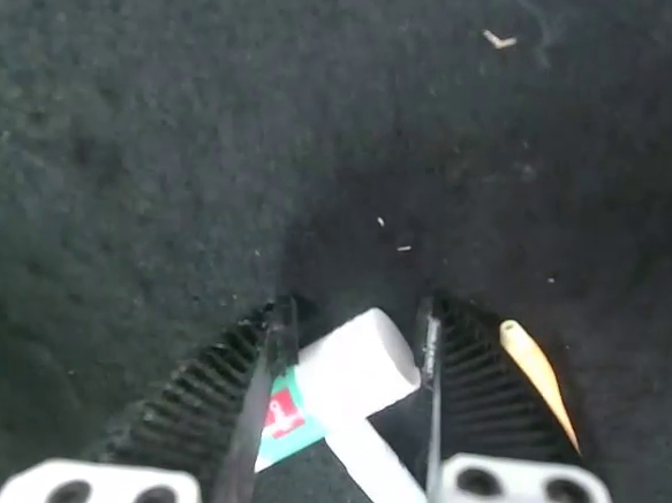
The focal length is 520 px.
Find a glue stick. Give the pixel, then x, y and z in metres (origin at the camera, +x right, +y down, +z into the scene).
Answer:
(357,370), at (0.005, 0.026, 0.116)

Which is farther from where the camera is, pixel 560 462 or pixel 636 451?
pixel 636 451

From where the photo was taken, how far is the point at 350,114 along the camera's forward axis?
0.10 metres

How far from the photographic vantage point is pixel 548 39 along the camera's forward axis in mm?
90

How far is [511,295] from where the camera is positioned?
0.12 m

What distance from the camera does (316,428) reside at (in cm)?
12.5

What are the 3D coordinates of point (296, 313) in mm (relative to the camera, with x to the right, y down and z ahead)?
(-9, 14, 119)

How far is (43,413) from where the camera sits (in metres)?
0.14

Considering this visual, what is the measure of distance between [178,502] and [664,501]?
134mm

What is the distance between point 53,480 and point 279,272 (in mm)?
56

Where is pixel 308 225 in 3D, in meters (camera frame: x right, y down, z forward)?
(-0.006, -0.006, 0.109)

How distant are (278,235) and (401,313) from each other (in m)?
0.03

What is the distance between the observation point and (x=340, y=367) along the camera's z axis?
0.12 metres

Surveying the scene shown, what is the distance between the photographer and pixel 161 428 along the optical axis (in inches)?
3.54

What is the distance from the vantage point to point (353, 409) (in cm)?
12.0

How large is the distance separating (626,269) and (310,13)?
8.3 centimetres
